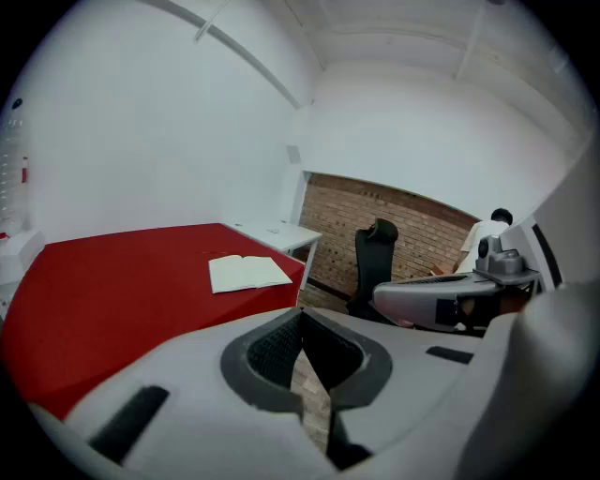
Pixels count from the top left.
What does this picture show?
A fisheye view from a gripper shows a room with white walls, a red-topped table with an open book on it, a black chair, a brick-patterned wall section and a person in the background.
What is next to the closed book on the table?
The book is open, not closed.
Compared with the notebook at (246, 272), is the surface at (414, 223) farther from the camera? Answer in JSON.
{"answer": true}
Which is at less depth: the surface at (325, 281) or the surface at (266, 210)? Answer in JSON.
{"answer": "surface at (266, 210)"}
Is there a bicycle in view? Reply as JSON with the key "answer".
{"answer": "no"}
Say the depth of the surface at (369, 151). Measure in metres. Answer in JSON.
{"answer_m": 1.26}
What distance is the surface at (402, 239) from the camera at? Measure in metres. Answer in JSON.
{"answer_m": 1.37}
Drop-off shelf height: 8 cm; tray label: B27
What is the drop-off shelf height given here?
The drop-off shelf height is 8 cm.
